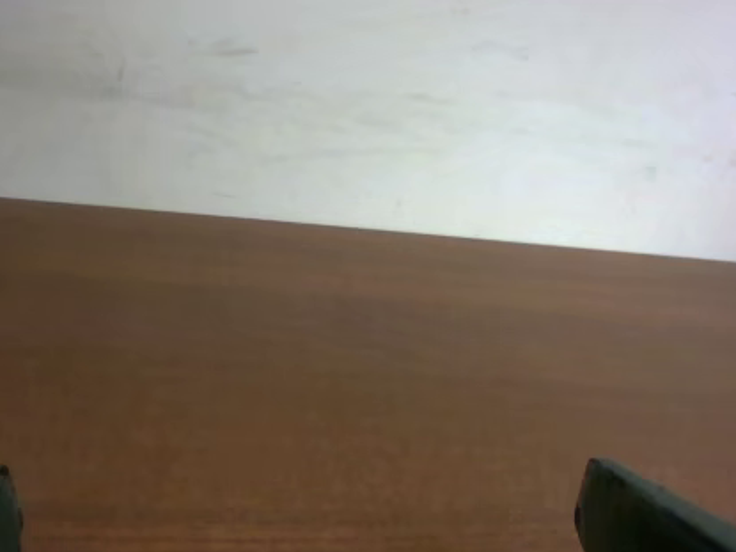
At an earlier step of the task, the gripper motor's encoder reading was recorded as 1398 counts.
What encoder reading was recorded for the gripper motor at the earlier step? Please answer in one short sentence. The recorded encoder reading was 1398 counts.
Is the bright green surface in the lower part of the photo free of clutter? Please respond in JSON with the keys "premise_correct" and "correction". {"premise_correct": false, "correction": "The surface in the lower part of the photo is brown, not bright green."}
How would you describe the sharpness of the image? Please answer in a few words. Soft and somewhat blurry.
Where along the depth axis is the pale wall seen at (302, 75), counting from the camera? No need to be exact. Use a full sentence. The pale wall seen at (302, 75) sits 0.56 meters from the camera.
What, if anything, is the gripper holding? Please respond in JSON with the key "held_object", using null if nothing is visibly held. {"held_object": null}
